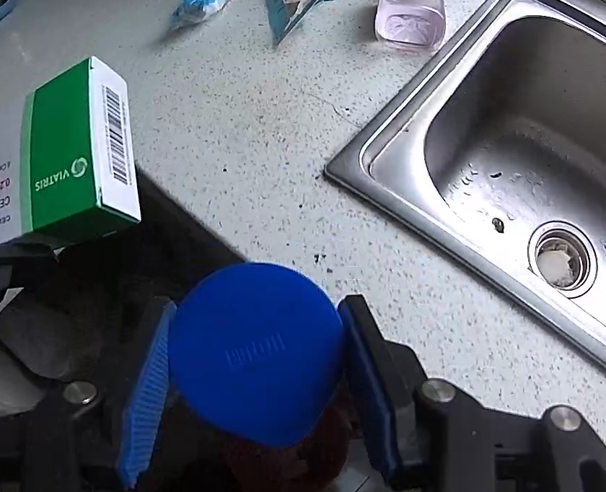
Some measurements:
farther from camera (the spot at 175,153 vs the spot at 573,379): the spot at 175,153
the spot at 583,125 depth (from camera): 483 millimeters
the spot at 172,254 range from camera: 749 millimeters
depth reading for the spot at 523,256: 472 millimeters
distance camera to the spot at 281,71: 370 millimeters
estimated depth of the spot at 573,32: 407 millimeters
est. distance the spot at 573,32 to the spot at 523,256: 273 millimeters
